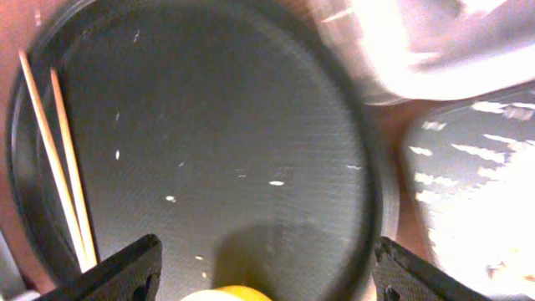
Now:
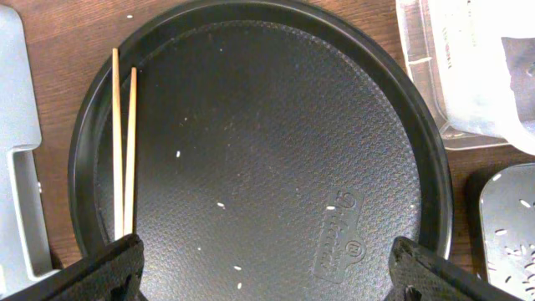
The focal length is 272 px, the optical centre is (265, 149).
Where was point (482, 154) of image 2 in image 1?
[413, 102]
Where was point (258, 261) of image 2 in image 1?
[217, 247]
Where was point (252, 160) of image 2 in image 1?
[191, 147]
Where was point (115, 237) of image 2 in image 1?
[75, 249]
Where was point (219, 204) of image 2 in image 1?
[168, 198]
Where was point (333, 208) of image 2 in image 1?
[278, 183]
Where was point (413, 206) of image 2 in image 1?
[352, 167]
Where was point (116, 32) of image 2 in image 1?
[27, 35]
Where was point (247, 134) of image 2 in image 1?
[180, 121]
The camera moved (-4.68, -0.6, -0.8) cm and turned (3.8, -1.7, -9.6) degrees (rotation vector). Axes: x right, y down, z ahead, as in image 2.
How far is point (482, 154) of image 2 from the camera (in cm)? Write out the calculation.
In image 1: (413, 102)
Lens distortion: small
With the camera's turn undone = (413, 102) rotated by (-3.8, 1.7, 9.6) degrees = (427, 146)
Shift in x = 427 - 482 = -55 px
Pixels from centre = 427 - 265 = 162 px
Depth = (focal length * move right - pixels from centre * move ahead) / shift = (272 * (-4.68) - 162 * (-0.8)) / (-55) = (-1272.96 - (-129.6)) / (-55) = -1143.36 / (-55) = 20.8 cm
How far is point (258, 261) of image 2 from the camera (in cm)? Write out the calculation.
In image 1: (217, 247)
Lens distortion: small
With the camera's turn undone = (217, 247) rotated by (-3.8, 1.7, 9.6) degrees = (207, 258)
Shift in x = 207 - 258 = -51 px
Pixels from centre = 207 - 265 = -58 px
Depth = (focal length * move right - pixels from centre * move ahead) / shift = (272 * (-4.68) - (-58) * (-0.8)) / (-51) = (-1272.96 - 46.4) / (-51) = -1319.36 / (-51) = 25.9 cm
